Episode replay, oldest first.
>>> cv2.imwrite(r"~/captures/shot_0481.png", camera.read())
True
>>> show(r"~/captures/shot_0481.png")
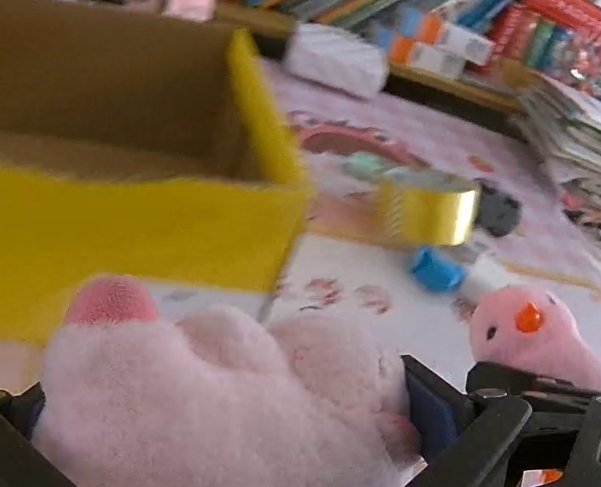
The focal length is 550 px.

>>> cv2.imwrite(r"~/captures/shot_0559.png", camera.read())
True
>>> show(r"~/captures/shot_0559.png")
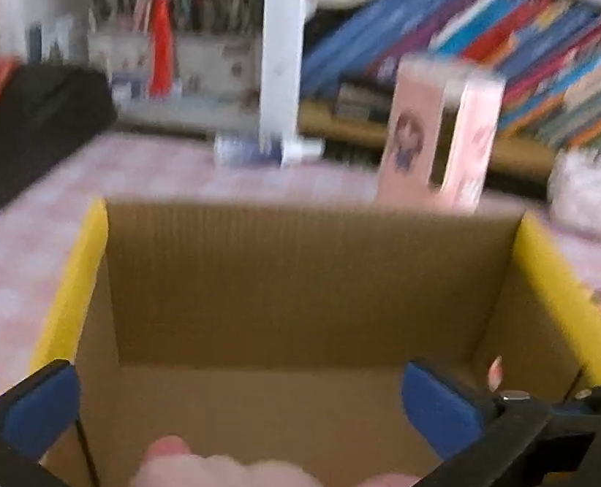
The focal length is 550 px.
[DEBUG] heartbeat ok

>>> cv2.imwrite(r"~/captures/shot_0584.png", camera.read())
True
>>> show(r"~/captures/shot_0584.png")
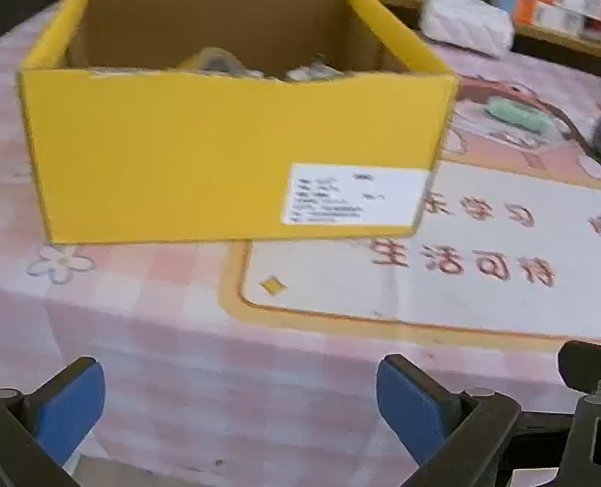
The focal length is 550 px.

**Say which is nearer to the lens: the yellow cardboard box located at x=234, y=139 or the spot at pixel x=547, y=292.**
The yellow cardboard box located at x=234, y=139

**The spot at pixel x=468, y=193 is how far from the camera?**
41 centimeters

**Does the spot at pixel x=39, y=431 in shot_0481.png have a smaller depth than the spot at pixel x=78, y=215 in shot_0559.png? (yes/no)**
Yes

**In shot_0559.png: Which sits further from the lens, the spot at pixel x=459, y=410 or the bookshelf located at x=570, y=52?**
The bookshelf located at x=570, y=52

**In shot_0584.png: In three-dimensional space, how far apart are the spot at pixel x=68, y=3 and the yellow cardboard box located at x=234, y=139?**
17 centimeters

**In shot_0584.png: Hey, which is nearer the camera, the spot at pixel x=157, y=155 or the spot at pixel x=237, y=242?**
The spot at pixel x=157, y=155

